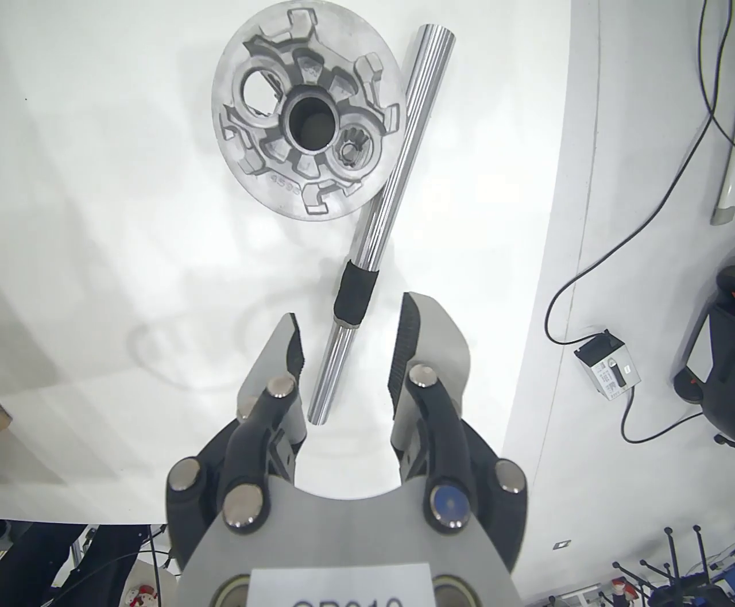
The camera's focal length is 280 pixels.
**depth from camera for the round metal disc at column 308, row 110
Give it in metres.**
0.082 metres

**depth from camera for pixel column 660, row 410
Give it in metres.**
1.074 metres

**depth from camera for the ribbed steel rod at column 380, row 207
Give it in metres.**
0.141 metres

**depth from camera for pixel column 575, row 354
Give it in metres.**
0.916 metres

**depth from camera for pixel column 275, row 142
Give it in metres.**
0.083 metres

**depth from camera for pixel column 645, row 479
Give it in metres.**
1.291 metres

